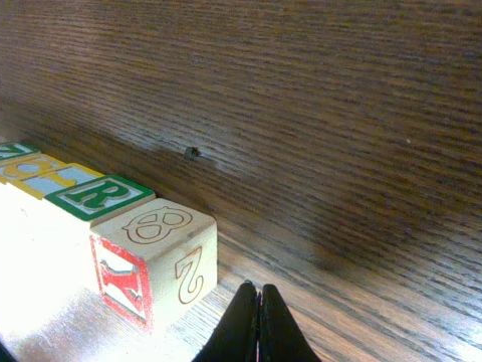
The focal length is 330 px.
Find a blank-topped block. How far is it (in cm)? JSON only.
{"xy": [155, 242], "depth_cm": 9.9}
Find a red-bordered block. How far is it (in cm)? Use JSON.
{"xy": [122, 267], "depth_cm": 9.9}
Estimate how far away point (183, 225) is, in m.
0.108
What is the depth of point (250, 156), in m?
0.097
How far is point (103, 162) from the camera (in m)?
0.143
